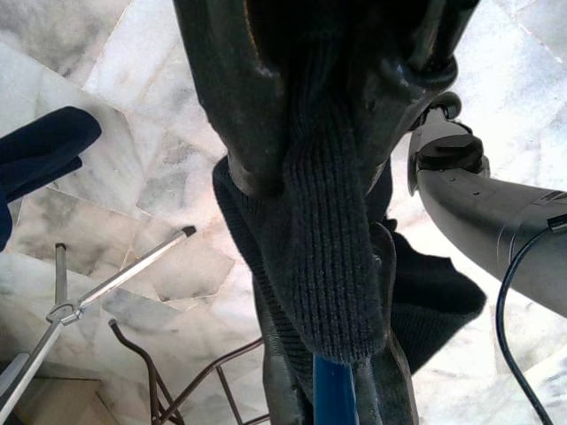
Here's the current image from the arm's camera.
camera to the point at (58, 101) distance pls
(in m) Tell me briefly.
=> The point at (58, 101) has a depth from the camera of 0.823 metres.
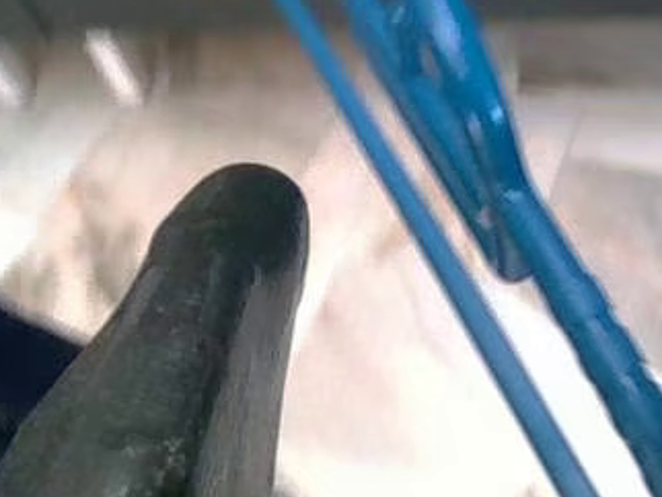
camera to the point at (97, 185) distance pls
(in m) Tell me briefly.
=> The point at (97, 185) has a depth from the camera of 1.082 metres.
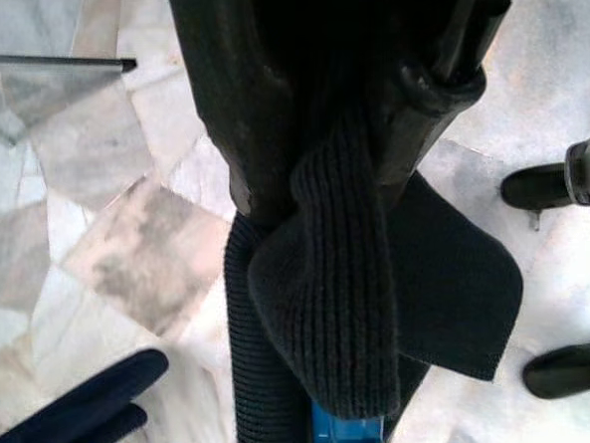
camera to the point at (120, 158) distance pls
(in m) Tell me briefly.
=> The point at (120, 158) has a depth from the camera of 0.895 metres.
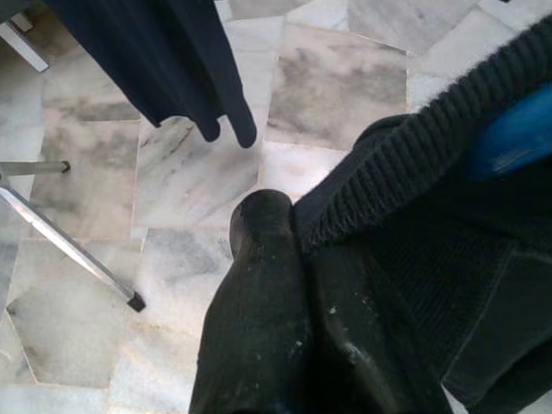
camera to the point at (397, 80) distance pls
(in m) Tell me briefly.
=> The point at (397, 80) has a depth from the camera of 0.852 metres.
